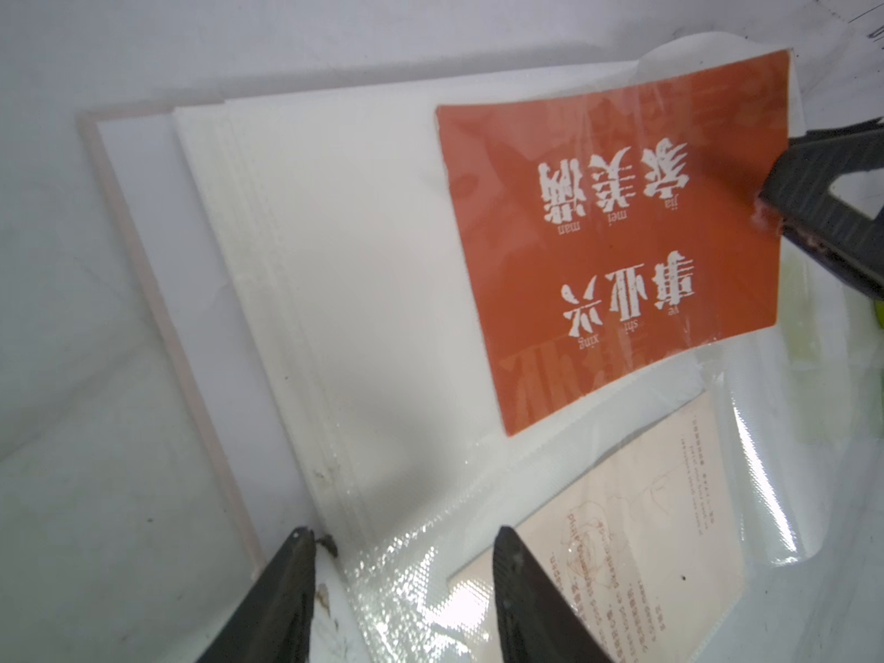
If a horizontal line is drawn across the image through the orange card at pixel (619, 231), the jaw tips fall below it.
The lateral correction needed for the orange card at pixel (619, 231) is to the right.
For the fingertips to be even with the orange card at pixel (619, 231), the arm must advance 7.5cm.
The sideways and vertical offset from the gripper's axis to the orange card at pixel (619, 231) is 8.3cm to the right and 5.7cm up.
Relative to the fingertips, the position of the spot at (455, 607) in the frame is lower.
